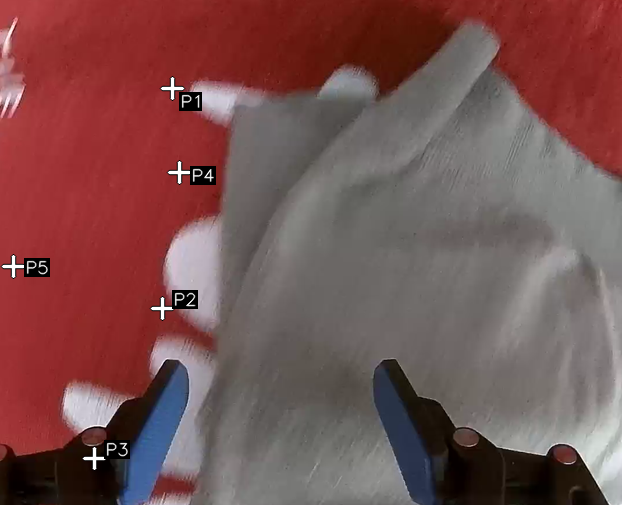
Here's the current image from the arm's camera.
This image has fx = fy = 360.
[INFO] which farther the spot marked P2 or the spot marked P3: the spot marked P2
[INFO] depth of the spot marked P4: 19.8 centimetres
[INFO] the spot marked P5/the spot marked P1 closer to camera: the spot marked P5
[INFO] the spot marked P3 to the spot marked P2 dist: 12.2 centimetres
